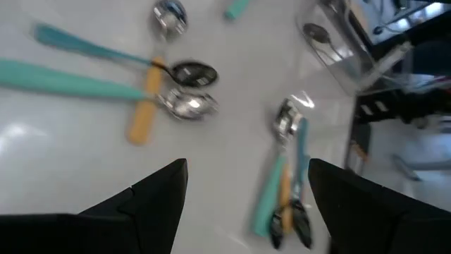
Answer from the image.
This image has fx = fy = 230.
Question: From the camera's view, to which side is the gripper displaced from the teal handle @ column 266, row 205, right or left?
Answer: left

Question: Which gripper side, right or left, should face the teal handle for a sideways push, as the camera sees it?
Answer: right

